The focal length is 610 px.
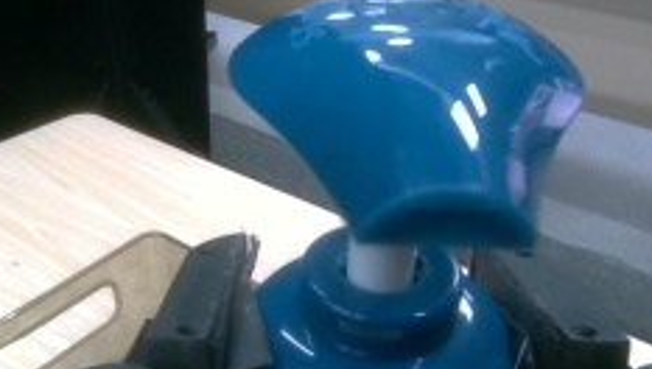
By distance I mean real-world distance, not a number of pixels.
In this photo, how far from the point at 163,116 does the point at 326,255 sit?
5.154ft

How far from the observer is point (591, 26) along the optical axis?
1520 mm

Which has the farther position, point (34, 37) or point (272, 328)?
point (34, 37)

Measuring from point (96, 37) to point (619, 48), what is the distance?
1.219m

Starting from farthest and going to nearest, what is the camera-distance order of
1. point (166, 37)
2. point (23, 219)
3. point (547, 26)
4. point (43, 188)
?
point (547, 26)
point (166, 37)
point (43, 188)
point (23, 219)

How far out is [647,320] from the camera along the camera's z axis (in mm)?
1477

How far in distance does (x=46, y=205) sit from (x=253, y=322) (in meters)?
0.497

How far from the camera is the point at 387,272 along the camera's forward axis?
73 mm

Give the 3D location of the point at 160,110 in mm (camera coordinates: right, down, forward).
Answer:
(-428, -190, 1581)

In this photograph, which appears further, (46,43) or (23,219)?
(46,43)

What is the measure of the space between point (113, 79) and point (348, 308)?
149.2cm

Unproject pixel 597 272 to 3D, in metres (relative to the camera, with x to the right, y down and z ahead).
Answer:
(0.719, 0.236, 1.626)

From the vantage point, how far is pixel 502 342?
80 mm

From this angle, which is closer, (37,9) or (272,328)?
(272,328)

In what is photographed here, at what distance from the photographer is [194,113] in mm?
1611

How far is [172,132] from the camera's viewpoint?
159.7 cm

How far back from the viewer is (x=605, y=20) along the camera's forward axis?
1498 millimetres

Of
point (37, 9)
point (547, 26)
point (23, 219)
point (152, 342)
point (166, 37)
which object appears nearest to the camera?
point (152, 342)

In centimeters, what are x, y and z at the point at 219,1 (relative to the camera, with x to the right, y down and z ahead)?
(-37.5, -63.7, 217.9)

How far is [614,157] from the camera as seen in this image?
2161mm

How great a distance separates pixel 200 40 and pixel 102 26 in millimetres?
228

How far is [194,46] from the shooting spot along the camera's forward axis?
4.910 feet
